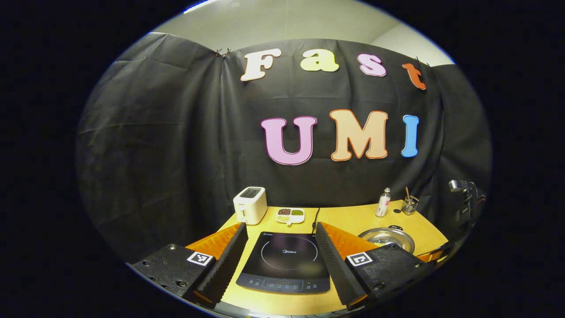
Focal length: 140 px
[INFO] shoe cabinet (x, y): not in this picture
